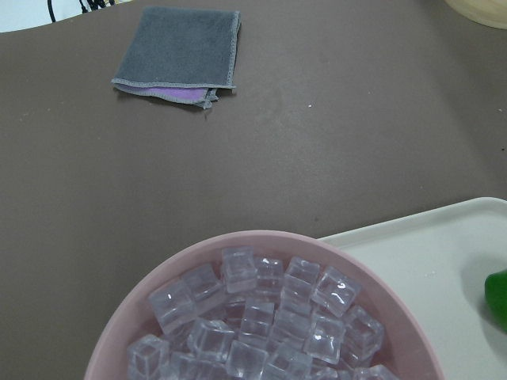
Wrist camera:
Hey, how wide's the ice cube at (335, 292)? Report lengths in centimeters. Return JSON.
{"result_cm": 2.5}
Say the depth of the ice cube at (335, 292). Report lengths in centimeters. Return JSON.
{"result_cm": 23.7}
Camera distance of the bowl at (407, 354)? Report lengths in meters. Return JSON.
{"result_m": 0.216}
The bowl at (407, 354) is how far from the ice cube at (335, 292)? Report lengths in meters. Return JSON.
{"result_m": 0.053}
